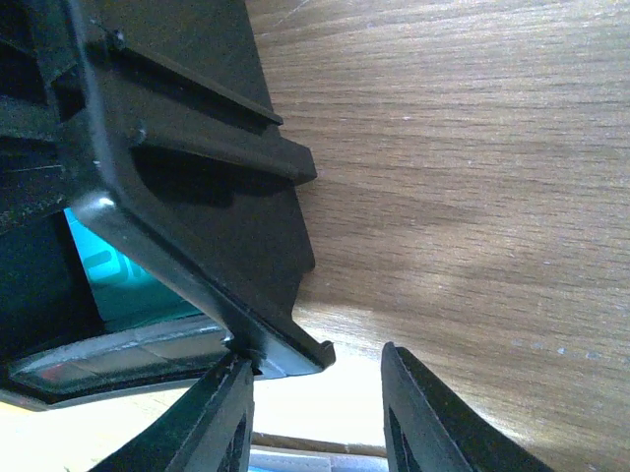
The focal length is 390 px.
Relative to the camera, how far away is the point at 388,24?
113 mm

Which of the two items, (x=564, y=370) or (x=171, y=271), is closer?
(x=171, y=271)

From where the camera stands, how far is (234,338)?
81 millimetres

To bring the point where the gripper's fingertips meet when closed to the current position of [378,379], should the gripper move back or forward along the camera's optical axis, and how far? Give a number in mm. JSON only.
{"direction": "forward", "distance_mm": 21}

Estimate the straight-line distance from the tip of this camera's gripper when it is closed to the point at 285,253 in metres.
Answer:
0.031

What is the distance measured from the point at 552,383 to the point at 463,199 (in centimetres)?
5.2

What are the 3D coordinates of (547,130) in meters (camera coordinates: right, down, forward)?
(0.058, -0.027, 0.096)

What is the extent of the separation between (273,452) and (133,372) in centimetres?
5.6

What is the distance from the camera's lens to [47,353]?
116 millimetres

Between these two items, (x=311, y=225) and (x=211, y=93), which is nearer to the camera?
(x=211, y=93)

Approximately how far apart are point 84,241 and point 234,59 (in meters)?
0.094

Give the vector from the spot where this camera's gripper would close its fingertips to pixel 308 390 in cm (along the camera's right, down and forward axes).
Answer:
(-0.3, 1.8, 3.1)

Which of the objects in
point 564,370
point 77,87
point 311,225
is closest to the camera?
point 77,87

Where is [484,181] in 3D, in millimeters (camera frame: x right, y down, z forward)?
(45, -15, 102)

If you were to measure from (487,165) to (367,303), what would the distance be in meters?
0.052

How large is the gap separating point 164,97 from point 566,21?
96mm

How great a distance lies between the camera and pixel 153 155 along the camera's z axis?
0.204 feet

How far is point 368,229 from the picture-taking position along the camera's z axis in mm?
117

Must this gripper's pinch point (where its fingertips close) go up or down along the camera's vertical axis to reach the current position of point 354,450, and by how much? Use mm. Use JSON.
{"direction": "down", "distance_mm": 34}

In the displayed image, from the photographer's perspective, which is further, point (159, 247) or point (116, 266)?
point (116, 266)

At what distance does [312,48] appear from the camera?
0.405 ft

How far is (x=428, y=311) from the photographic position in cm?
11.0

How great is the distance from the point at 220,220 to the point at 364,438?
0.084m

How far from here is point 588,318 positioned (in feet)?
0.306

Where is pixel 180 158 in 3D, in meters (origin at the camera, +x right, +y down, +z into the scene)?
(-0.024, -0.014, 0.067)

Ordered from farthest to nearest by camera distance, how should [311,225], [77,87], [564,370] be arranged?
[311,225], [564,370], [77,87]

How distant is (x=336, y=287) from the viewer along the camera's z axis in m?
0.122
